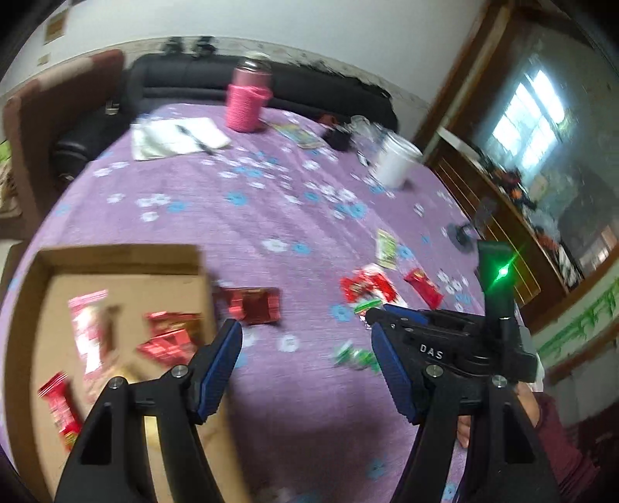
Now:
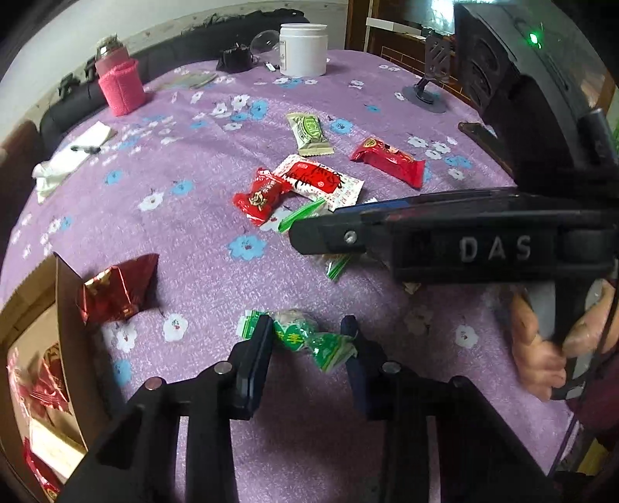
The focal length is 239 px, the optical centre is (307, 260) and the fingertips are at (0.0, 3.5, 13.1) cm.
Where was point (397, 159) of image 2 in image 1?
[430, 290]
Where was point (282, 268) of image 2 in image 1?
[359, 333]
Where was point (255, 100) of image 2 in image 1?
[358, 201]
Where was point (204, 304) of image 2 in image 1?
[311, 336]
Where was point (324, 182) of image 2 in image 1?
[389, 294]
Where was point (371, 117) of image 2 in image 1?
[423, 247]
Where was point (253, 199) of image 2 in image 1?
[354, 287]
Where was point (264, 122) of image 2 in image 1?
[358, 223]
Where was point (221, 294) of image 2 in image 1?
[322, 334]
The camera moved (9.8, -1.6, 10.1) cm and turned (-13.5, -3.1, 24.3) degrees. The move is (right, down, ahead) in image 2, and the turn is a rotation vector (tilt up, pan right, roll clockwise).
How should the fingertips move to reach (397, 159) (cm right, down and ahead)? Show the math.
In image 1: (430, 290)
Lens distortion: too large to triangulate
Depth by eye ~ 18.3 cm
Right of the camera ~ 7.8 cm
Down from the camera ~ -8.7 cm
From the fingertips = (right, down, depth) - fingertips = (7.8, -8.7, 18.3) - (0.0, 3.5, 13.1) = (7.8, -12.2, 5.2) cm
Between the fingers? no
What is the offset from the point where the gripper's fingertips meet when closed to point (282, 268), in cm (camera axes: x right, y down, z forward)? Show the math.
In image 1: (359, 333)
Lens distortion: small
Without the rotation = (359, 333) rotated by (13.5, 3.1, -24.3) degrees = (384, 247)
Disparity in x = 384 - 282 = 102 px
Pixels from centre = 384 - 307 = 77 px
Depth = (focal length * move right - pixels from centre * move ahead) / disparity = (239 * 9.8 - 77 * 10.1) / 102 = (2342.2 - 777.7) / 102 = 1564.5 / 102 = 15.3 cm
Right of the camera = (x - centre x) * depth / focal length = (282 - 307) * 15.3 / 239 = -1.6 cm
Down from the camera = (y - centre y) * depth / focal length = (268 - 260) * 15.3 / 239 = 0.5 cm
From the fingertips = (right, down, depth) - fingertips = (-1.6, 0.5, 15.3) - (0.0, 3.5, 13.1) = (-1.6, -3.0, 2.2) cm
Between the fingers? no
